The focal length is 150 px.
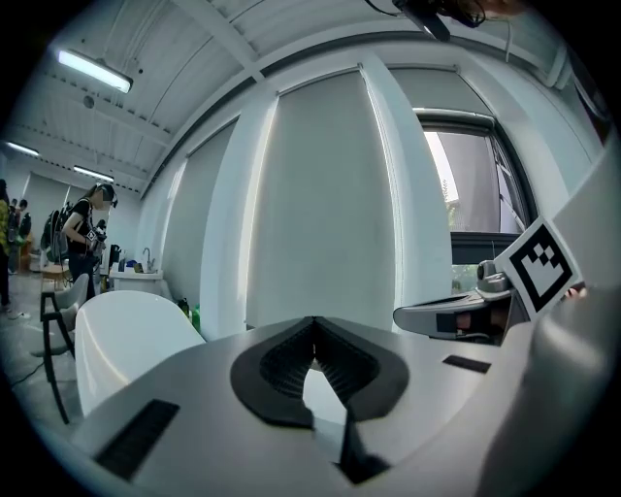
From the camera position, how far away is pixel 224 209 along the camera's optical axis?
0.715 m

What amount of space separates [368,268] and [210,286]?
2.578ft

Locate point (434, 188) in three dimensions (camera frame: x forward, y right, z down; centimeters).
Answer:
(34.2, 36.1, -17.0)

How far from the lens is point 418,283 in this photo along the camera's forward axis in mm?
336

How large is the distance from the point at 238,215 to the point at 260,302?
49.4 cm

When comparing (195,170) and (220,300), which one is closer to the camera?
(220,300)

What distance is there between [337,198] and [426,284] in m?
0.495

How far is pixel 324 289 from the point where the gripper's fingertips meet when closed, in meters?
0.522

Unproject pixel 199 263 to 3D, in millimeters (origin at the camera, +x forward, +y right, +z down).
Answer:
(1038, -933, 145)

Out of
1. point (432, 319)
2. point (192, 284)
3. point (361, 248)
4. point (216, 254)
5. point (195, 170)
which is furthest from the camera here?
point (195, 170)

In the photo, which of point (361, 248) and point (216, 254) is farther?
point (216, 254)

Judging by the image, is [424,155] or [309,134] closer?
[424,155]

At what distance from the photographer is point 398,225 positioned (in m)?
0.524

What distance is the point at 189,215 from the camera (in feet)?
4.090

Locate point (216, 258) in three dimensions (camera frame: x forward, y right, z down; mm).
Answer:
(679, -491, 65)

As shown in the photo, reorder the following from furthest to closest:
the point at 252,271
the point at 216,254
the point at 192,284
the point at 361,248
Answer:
the point at 192,284
the point at 252,271
the point at 216,254
the point at 361,248

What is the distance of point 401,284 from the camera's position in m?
0.493

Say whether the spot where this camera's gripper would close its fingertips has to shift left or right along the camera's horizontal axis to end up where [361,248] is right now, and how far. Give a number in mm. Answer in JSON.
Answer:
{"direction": "right", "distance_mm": 193}

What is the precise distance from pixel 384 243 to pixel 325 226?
262mm

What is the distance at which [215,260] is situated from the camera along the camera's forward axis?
2.234 feet

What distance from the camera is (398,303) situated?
0.487m

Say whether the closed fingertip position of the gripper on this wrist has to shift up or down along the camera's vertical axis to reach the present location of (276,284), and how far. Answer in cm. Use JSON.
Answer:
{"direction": "down", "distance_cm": 14.3}

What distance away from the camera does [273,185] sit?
825 mm

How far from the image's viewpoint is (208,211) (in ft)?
3.607

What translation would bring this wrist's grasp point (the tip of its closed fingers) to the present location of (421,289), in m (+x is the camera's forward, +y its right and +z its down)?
(0.220, 0.285, 0.063)

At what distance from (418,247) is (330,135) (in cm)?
76.3

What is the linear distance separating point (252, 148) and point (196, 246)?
36.96 inches
